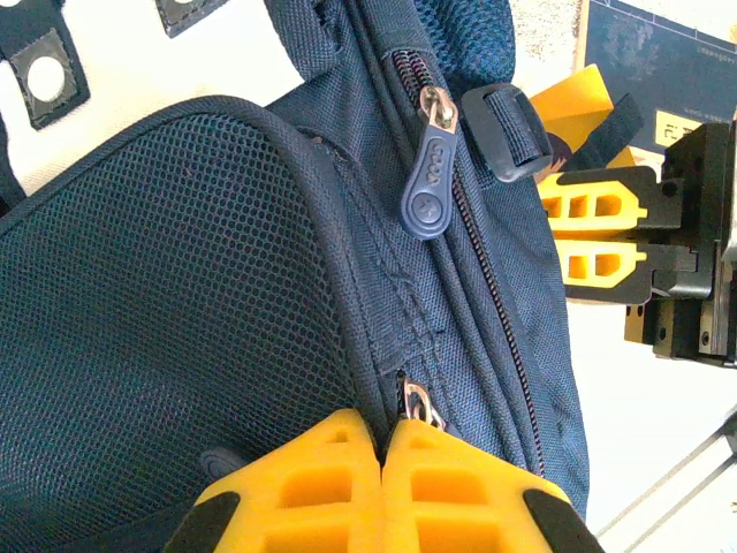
Q: Which is at less depth: the spot at 608,362 or the spot at 263,54?
A: spot at 263,54
Q: For the spot at 510,106 and the spot at 235,313, which is farther from the camera?
A: spot at 510,106
Q: What's the range from the camera to the spot at 147,130, in inches? Just the number.
A: 4
Q: What's the distance from my viewpoint to the spot at 384,73, in inches? Just the number.
A: 5
